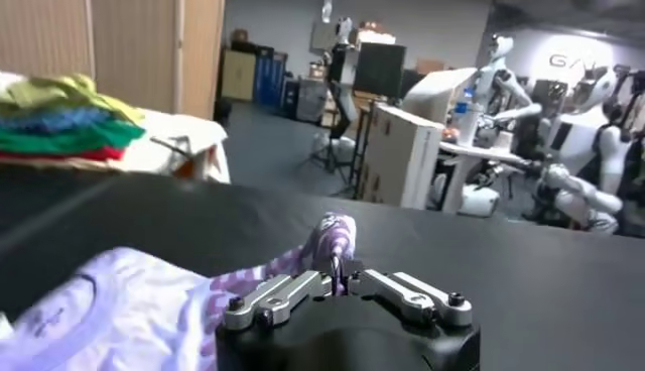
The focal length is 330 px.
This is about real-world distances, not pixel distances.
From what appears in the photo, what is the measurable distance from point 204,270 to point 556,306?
47.6 centimetres

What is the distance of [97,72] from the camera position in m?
1.964

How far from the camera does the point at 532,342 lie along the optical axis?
0.354 m

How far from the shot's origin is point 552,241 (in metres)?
0.580

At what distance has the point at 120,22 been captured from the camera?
1.924 meters

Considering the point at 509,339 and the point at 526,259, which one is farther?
the point at 526,259

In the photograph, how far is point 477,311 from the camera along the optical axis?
1.323ft

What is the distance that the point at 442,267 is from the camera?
0.500 m

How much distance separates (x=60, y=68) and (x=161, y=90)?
511 mm

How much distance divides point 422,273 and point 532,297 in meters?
0.140

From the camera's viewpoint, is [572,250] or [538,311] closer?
[538,311]

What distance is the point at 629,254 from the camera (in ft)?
1.747

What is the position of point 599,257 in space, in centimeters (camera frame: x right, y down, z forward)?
(44.0, 10.6, 52.3)

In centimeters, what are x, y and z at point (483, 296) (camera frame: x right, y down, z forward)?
(21.0, 13.8, 43.2)

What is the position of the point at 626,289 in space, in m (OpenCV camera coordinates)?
(0.411, 0.134, 0.446)

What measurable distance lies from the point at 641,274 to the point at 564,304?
0.173 metres

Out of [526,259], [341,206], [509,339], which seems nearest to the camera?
[509,339]

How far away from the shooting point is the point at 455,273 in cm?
48.5

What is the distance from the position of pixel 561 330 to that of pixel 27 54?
2455 millimetres

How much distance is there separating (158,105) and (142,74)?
0.200m

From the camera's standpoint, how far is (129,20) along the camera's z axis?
6.341ft

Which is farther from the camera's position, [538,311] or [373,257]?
[373,257]

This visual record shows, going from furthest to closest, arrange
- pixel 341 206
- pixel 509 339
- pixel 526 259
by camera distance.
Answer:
pixel 341 206
pixel 526 259
pixel 509 339
